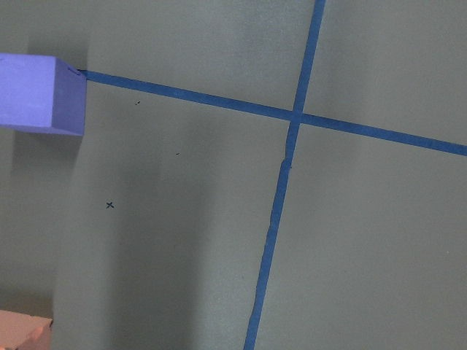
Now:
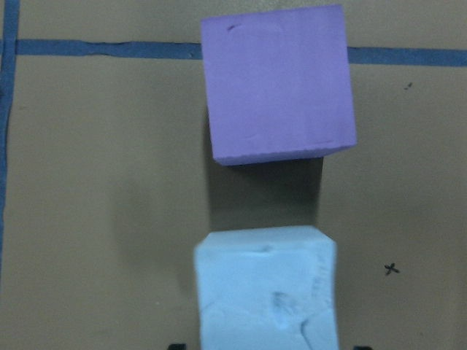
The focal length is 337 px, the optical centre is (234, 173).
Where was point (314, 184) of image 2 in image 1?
[74, 150]
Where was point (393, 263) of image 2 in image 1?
[111, 202]
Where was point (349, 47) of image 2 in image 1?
[108, 75]
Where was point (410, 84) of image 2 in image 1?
[138, 102]
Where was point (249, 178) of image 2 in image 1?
[38, 140]
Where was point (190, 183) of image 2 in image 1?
[3, 138]
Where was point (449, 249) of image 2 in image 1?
[144, 199]
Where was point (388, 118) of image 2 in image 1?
[123, 119]
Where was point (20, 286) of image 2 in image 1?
out of view
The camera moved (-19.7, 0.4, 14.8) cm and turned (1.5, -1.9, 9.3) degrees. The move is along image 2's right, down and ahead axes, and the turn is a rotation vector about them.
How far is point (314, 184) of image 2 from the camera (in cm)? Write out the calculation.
Match in image 1: (74, 150)
Lens distortion: small
With the camera's turn undone = (74, 150) rotated by (-1.5, 1.9, -9.3) degrees = (87, 184)
Disparity in x = 87 - 314 = -227 px
Pixels from centre = 87 - 234 = -147 px
Depth = (focal length * move right - pixels from centre * move ahead) / disparity = (337 * (-19.7) - (-147) * 14.8) / (-227) = (-6638.9 - (-2175.6)) / (-227) = -4463.3 / (-227) = 19.7 cm
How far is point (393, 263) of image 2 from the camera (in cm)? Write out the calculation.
Match in image 1: (111, 202)
Lens distortion: small
With the camera's turn undone = (111, 202) rotated by (-1.5, 1.9, -9.3) degrees = (130, 229)
Disparity in x = 130 - 393 = -263 px
Pixels from centre = 130 - 234 = -104 px
Depth = (focal length * move right - pixels from centre * move ahead) / disparity = (337 * (-19.7) - (-104) * 14.8) / (-263) = (-6638.9 - (-1539.2)) / (-263) = -5099.7 / (-263) = 19.4 cm
